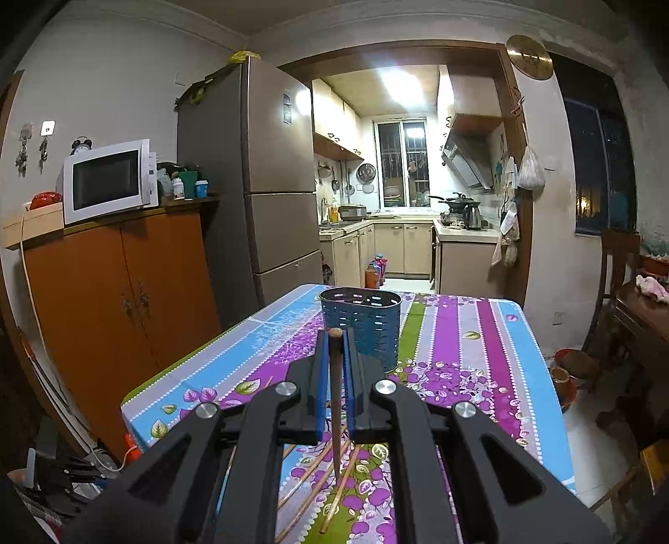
Which sits closer to the camera, pixel x=330, y=177 or pixel x=463, y=88, in this frame? pixel x=463, y=88
What's the distance from my viewpoint to pixel x=429, y=372, in millimetres? 436
Estimate depth: pixel x=255, y=268. (Unit: millimetres) 1087
From where the camera sits, does pixel x=519, y=350 lie nearer than pixel x=230, y=115? Answer yes or no. yes
Work out how far pixel x=522, y=127 is from the camera's viewpoint. (Unit: millimetres) 1014
I need the actual distance from pixel x=519, y=350 to pixel x=463, y=88, not the on-screen one. (Unit: millimetres) 1763
